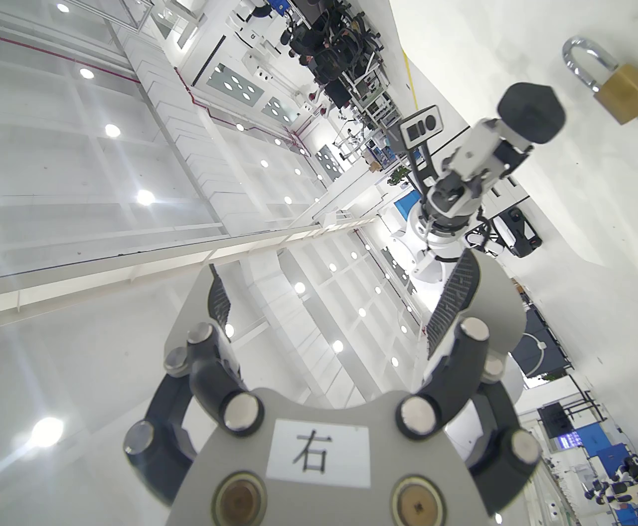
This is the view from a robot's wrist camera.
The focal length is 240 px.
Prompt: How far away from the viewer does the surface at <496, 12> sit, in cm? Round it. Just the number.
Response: 20

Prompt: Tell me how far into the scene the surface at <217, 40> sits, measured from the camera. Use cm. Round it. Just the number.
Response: 421

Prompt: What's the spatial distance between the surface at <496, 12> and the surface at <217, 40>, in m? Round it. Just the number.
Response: 5.91

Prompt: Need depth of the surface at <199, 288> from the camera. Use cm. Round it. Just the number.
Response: 10

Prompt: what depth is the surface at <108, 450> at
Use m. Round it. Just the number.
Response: 1.86

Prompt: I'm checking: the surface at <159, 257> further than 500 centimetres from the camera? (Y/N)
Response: N

